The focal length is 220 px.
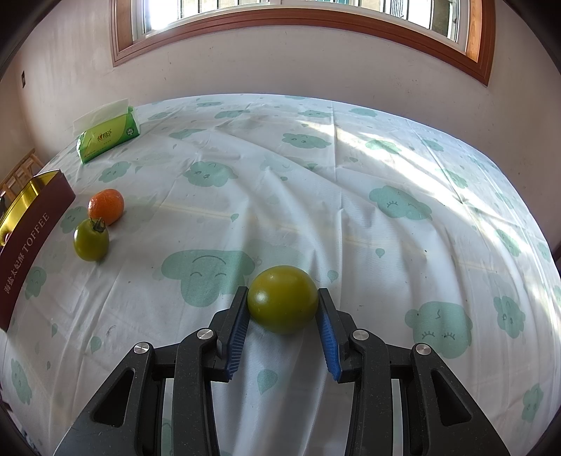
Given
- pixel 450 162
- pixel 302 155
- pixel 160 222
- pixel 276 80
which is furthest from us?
pixel 276 80

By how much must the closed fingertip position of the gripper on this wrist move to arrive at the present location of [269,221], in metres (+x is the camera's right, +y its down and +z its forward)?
(-0.011, -0.049, 0.039)

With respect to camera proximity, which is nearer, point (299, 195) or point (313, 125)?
point (299, 195)

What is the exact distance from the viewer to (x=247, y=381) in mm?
94

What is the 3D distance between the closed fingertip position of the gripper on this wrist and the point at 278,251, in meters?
0.034

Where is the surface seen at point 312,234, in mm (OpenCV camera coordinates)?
(23, -2, 160)

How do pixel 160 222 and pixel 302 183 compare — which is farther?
pixel 302 183

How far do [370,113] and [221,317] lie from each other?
48.2cm

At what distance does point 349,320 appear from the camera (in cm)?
8.8

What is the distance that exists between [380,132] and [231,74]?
1.934 ft

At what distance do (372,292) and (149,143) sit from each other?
367 mm

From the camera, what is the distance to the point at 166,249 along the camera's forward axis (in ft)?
0.492

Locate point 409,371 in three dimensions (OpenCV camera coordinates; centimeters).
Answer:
(4.9, 5.1, 6.0)

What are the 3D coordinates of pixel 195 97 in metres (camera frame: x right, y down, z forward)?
(-0.230, -0.375, 0.456)

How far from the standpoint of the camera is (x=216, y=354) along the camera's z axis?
0.226 ft

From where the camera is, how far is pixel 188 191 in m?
0.194

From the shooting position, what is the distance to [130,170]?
0.228m

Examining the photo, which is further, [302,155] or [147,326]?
[302,155]

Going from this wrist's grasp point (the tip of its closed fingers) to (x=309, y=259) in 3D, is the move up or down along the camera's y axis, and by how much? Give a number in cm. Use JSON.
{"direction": "up", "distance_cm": 2.1}

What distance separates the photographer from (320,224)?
0.547ft

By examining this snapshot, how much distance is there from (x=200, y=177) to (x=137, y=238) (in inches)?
3.58

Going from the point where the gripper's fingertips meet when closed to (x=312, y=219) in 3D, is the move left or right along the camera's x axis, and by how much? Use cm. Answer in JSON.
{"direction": "right", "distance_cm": 2.4}

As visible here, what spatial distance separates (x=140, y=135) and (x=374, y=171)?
40.0cm

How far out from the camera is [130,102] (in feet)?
2.273

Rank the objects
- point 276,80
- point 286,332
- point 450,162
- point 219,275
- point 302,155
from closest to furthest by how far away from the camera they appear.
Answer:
point 286,332, point 219,275, point 302,155, point 450,162, point 276,80

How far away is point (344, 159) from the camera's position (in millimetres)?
237

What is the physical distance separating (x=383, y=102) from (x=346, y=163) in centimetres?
54.5
